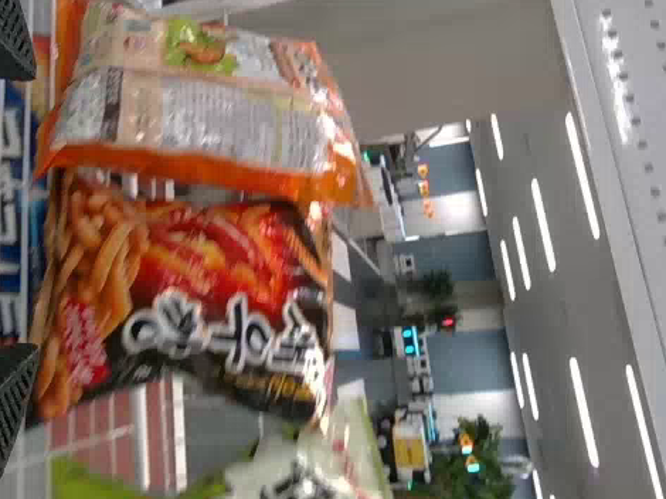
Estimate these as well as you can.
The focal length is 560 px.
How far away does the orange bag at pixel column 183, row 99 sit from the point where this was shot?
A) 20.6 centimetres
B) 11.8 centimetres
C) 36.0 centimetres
C
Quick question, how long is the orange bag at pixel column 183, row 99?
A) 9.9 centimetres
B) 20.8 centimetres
B
